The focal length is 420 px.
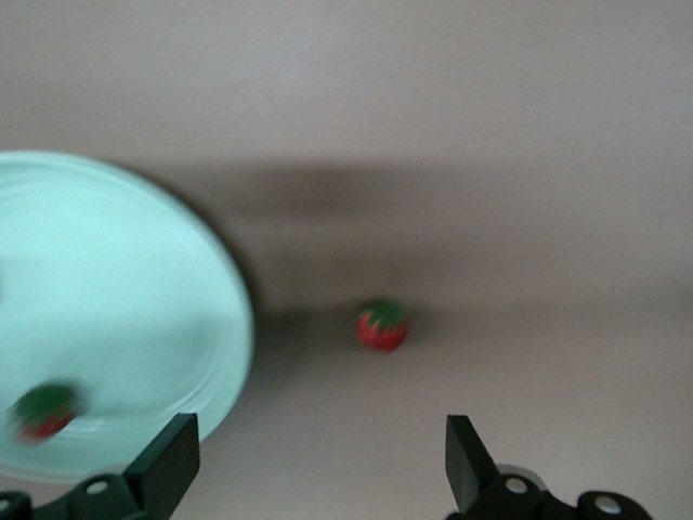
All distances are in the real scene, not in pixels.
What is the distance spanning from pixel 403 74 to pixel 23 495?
23.2cm

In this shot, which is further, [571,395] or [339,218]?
[571,395]

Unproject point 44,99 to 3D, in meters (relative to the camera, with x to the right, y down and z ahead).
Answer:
(-0.156, -0.085, 0.213)

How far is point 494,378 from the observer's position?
1.009ft

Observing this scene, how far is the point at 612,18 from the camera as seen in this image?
232 millimetres

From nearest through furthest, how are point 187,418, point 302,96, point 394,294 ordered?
point 187,418 → point 302,96 → point 394,294

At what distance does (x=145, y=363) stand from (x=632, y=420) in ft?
1.224

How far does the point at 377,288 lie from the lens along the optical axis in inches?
10.69

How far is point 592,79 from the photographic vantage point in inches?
9.52

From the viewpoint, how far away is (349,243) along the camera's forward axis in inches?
10.19

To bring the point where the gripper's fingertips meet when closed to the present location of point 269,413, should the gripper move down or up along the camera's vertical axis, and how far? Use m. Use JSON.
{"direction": "down", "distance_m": 0.042}

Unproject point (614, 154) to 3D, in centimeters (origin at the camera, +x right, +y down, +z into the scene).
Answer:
(16.5, -6.9, 25.9)

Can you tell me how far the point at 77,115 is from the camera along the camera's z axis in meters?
0.217

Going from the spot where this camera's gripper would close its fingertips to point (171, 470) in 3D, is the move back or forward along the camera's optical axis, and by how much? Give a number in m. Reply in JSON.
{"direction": "back", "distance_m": 0.036}

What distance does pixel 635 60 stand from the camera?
241 millimetres

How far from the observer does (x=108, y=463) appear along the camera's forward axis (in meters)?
0.266

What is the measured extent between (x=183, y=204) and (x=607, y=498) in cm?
22.8

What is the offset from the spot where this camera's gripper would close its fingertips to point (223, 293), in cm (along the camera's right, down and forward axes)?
(-6.4, -4.6, 8.3)

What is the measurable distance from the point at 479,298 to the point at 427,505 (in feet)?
0.616

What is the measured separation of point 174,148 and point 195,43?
55 mm

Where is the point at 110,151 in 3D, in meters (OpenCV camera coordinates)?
(-0.129, -0.061, 0.225)

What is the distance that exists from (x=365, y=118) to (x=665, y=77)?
180 millimetres

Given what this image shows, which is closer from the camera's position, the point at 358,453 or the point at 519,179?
the point at 519,179

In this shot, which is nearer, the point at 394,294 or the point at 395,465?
the point at 394,294

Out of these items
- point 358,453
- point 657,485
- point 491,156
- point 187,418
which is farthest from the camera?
point 657,485

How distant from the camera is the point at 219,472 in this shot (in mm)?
308

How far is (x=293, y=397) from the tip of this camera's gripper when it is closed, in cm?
13.5
